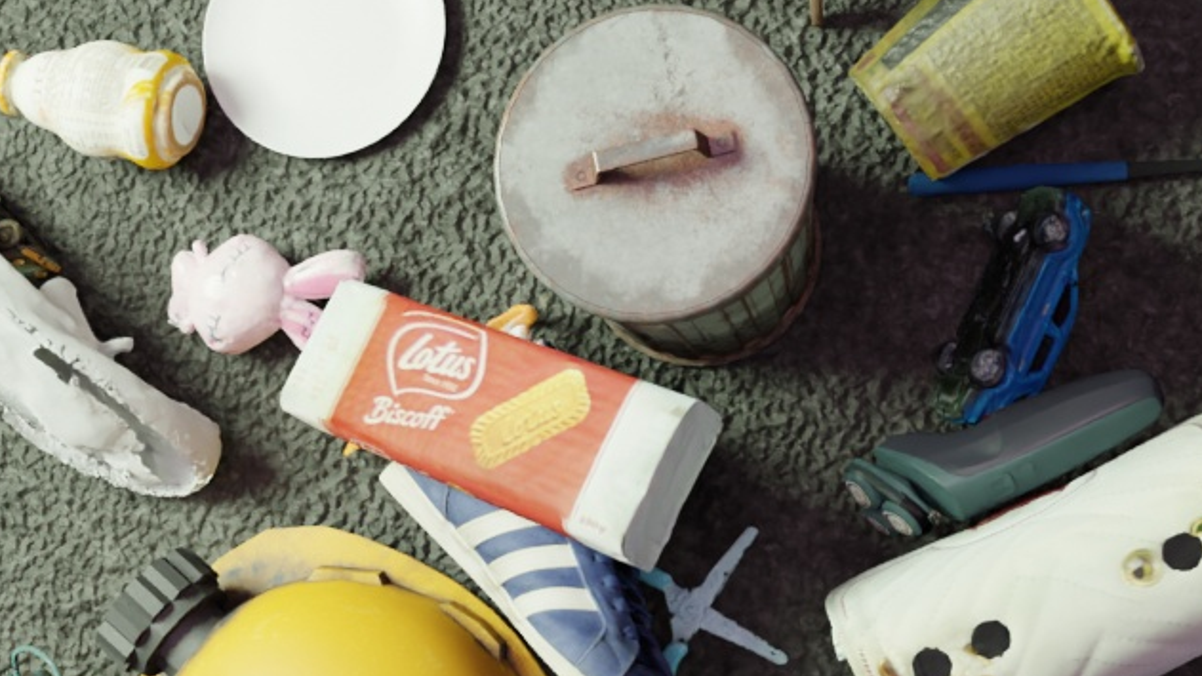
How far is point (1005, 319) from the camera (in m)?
0.804
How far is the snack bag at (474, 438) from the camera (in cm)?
80.8
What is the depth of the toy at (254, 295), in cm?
91.3
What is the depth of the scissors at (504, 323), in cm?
88.4
